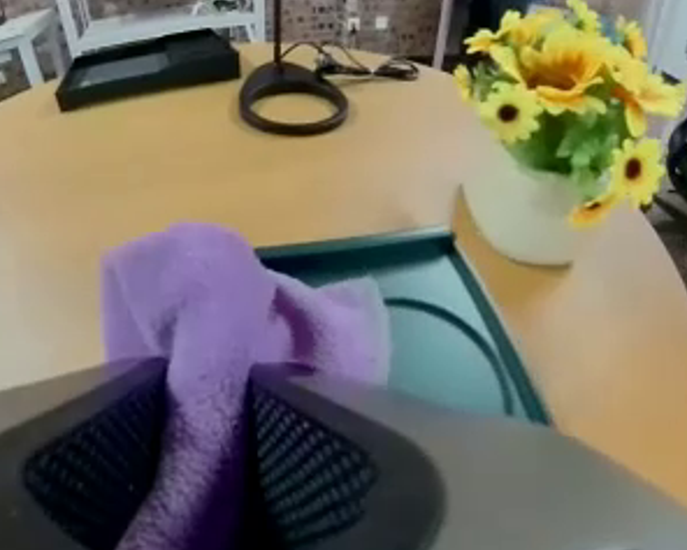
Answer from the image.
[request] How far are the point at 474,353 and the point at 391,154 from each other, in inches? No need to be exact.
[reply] A string stretched from the point at 474,353 to the point at 391,154 would measure 11 inches.
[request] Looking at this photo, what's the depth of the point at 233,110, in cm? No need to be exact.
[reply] The point at 233,110 is at a depth of 41 centimetres.
